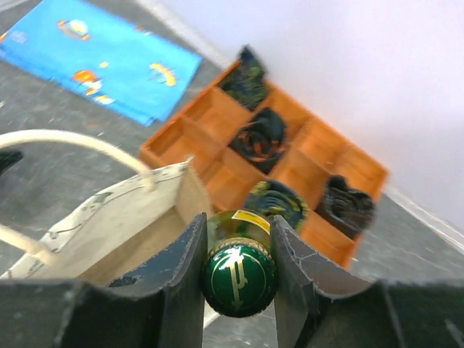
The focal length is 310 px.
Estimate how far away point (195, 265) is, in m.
0.10
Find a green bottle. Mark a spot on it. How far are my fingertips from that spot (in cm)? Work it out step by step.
Where the fingertips would meet: pixel (240, 224), depth ≈ 14.9 cm
Green bottle: pixel (240, 283), depth ≈ 10.7 cm
Ahead = object depth - fingertip depth = 10.7 - 14.9 = -4.2 cm
Right of the fingertips ≈ 0.0 cm
Down from the fingertips ≈ 1.5 cm
Distance = √(ahead² + right² + down²) = √((-4.2)² + 0.0² + 1.5²) = 4.5 cm
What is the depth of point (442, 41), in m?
0.39
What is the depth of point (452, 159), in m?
0.50
